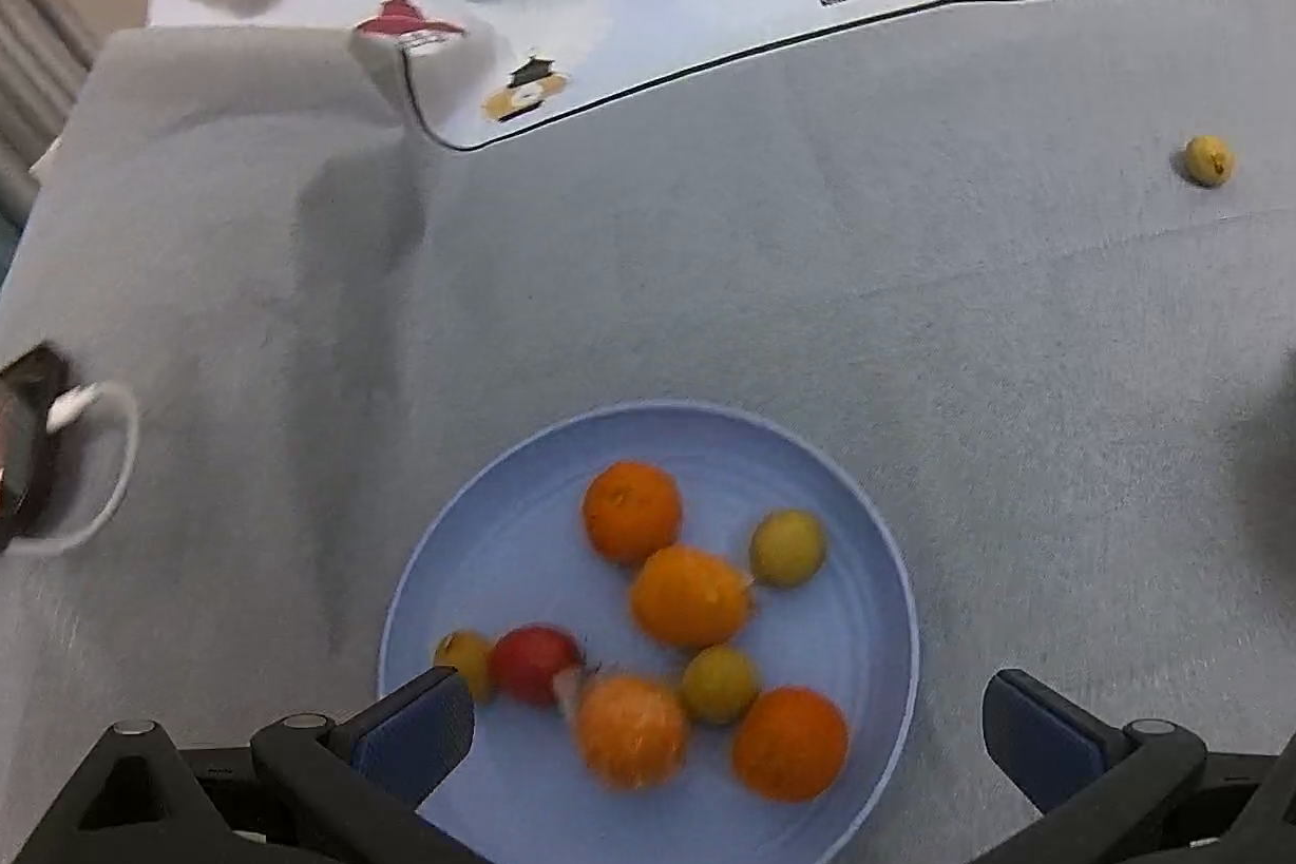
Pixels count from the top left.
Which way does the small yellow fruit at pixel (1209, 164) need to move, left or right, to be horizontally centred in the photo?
Left.

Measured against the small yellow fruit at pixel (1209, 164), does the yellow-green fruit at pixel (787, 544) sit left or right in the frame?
Left.

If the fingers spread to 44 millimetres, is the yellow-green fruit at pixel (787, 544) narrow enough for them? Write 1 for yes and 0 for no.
1

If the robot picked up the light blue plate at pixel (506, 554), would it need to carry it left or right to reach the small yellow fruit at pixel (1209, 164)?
Right.

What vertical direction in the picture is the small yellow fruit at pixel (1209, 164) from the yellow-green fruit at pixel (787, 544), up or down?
Up.

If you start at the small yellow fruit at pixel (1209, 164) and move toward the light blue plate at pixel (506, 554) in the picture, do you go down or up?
Down.

